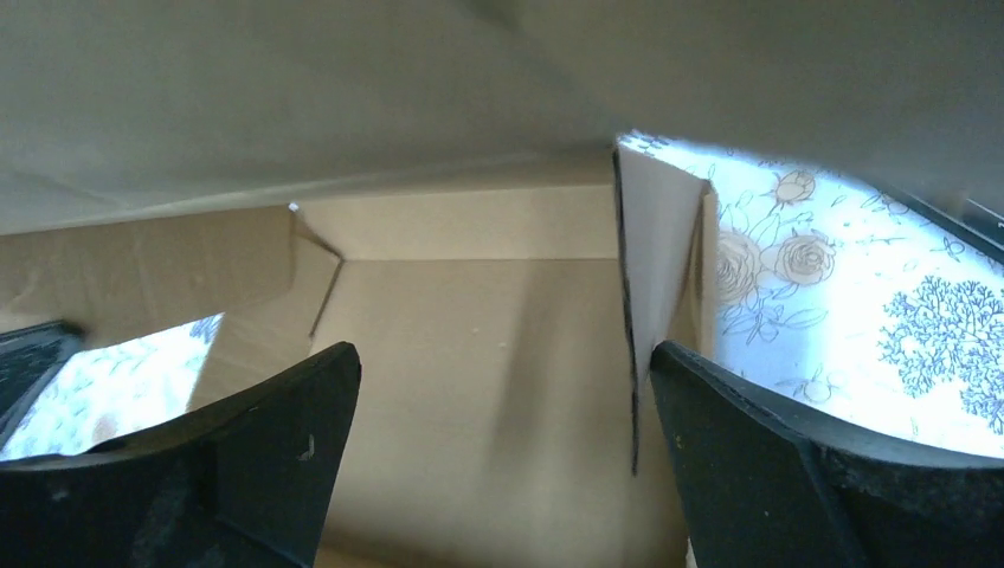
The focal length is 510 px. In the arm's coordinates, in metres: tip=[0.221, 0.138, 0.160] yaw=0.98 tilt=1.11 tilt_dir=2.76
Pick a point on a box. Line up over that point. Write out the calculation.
Box: at (503, 277)
Spot straight below the gripper: (603, 370)
Offset right in the picture ≈ -0.061 m
Offset up in the picture ≈ 0.057 m
Picture right, in the arm's axes = (cos(yaw), sin(yaw)) = (cos(0.98), sin(0.98)) = (0.557, 0.830)
Picture up, in the arm's axes = (-sin(yaw), cos(yaw)) = (-0.830, 0.557)
Move = offset right × picture right + offset up × picture up = -0.061 × (0.557, 0.830) + 0.057 × (-0.830, 0.557) = (-0.081, -0.019) m
New position = tip + move = (0.221, 0.138) + (-0.081, -0.019) = (0.140, 0.119) m
Length of the move = √((-0.081)² + (-0.019)²) = 0.083 m
Lined up to begin with (within 0.02 m)? 0.083 ≥ 0.02, so no
